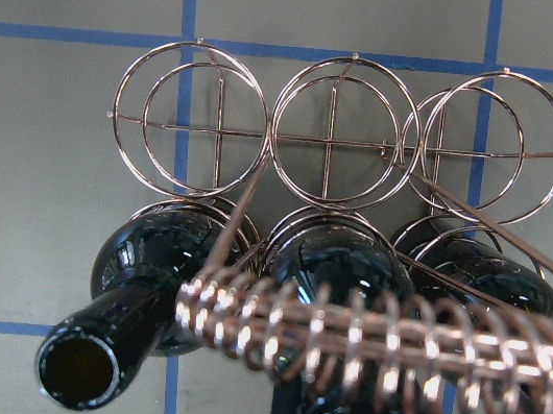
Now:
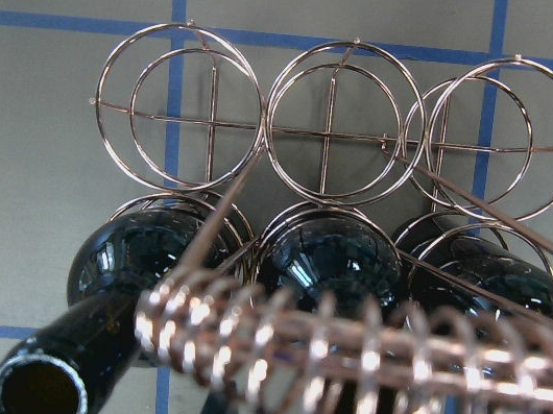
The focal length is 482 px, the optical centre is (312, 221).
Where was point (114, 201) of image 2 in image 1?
[126, 204]
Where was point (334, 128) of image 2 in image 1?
[335, 136]
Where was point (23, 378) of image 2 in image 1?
[63, 353]
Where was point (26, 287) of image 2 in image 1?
[42, 286]
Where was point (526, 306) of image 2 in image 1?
[514, 303]
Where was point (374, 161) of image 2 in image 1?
[373, 166]
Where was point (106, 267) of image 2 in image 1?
[127, 262]
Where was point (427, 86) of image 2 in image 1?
[423, 96]
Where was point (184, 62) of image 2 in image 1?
[192, 73]
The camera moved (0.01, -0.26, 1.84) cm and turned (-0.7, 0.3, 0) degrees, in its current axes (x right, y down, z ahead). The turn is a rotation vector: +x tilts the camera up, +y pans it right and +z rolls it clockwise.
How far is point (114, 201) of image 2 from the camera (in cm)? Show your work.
Match in image 1: (126, 204)
Lens distortion: small
Corrected for the turn = (126, 204) rotated by (0.7, -0.3, 0) degrees = (123, 198)
Shift in x = 123 - 114 = 9 px, too small to triangulate
Depth: about 36.8 cm
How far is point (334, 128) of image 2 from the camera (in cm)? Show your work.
Match in image 1: (335, 136)
Lens distortion: small
Corrected for the turn = (335, 136) rotated by (0.7, -0.3, 0) degrees = (333, 130)
Shift in y = 130 - 128 = 2 px, too small to triangulate
Depth: about 36.5 cm
